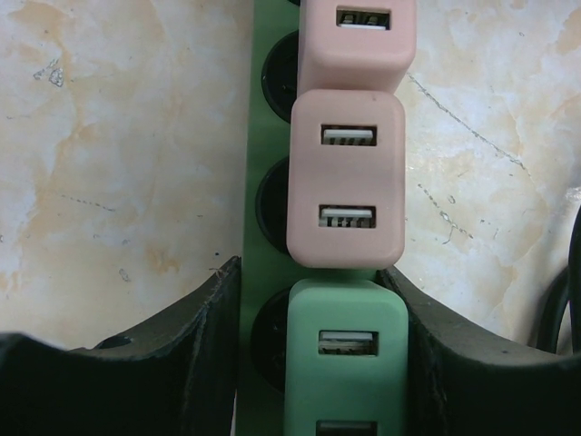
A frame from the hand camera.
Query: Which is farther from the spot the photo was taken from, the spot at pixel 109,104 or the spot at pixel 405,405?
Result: The spot at pixel 109,104.
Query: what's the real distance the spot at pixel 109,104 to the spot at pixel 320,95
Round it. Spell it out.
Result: Eleven centimetres.
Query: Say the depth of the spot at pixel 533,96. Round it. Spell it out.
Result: Seventeen centimetres.
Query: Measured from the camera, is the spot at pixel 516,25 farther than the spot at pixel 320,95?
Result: Yes.
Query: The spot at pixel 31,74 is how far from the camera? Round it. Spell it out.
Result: Sixteen centimetres.
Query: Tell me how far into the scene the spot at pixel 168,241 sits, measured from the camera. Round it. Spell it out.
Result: Sixteen centimetres.
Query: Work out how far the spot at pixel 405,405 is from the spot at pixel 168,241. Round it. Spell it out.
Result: Eleven centimetres.
